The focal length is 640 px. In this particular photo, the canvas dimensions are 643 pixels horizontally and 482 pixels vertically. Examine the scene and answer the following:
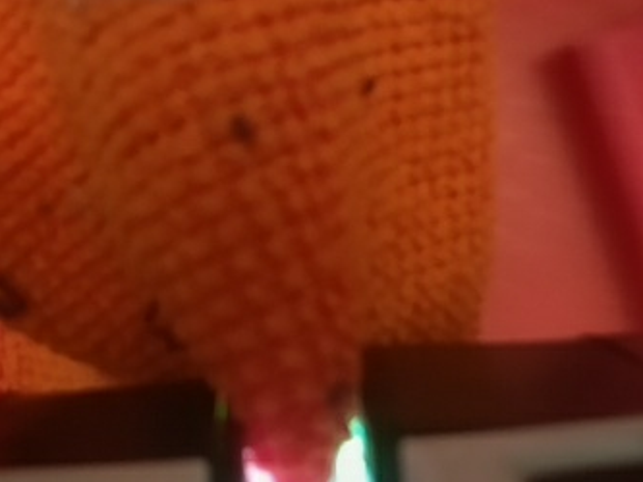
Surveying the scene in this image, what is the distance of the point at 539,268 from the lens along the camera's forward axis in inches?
5.05

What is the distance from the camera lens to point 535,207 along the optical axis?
12.8 centimetres

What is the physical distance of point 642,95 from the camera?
0.12 meters

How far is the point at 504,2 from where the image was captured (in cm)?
12.6

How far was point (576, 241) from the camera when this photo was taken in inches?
5.04
